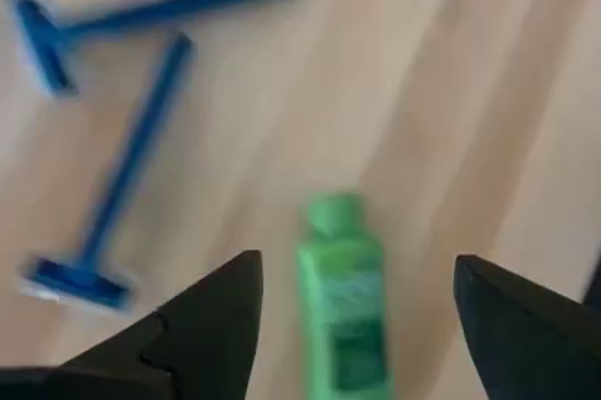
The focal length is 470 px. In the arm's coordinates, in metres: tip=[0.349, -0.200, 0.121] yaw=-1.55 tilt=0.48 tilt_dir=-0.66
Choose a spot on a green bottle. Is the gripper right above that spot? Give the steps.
Green bottle: pixel (346, 308)
Going straight down, the gripper lands at: (266, 237)
Offset right in the picture ≈ 0.028 m
Offset up in the picture ≈ -0.029 m
Picture right, in the arm's axes = (cos(yaw), sin(yaw)) = (cos(-1.55), sin(-1.55)) = (0.021, -1.000)
Picture up, in the arm's axes = (-sin(yaw), cos(yaw)) = (1.000, 0.021)
Move = offset right × picture right + offset up × picture up = 0.028 × (0.021, -1.000) + (-0.029) × (1.000, 0.021) = (-0.028, -0.029) m
New position = tip + move = (0.349, -0.200) + (-0.028, -0.029) = (0.321, -0.229) m
Distance to move = √((-0.028)² + (-0.029)²) = 0.040 m
Lined up (within 0.02 m)? 0.040 ≥ 0.02, so no
